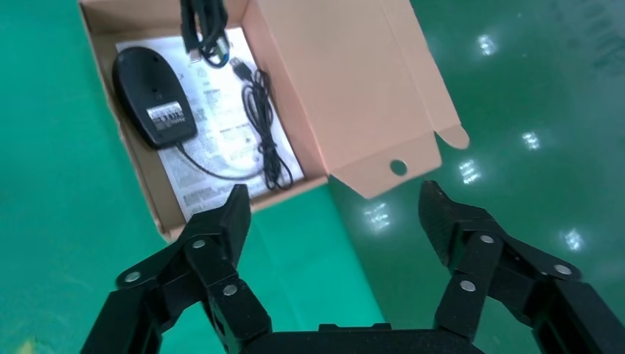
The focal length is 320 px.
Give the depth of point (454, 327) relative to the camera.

About 7.2 centimetres.

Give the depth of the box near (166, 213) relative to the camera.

About 33.5 centimetres.

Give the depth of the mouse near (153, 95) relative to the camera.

About 32.6 centimetres.

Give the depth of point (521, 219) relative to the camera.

About 62.1 centimetres.

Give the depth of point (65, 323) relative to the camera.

About 28.1 centimetres.

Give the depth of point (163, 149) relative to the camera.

About 34.5 centimetres.

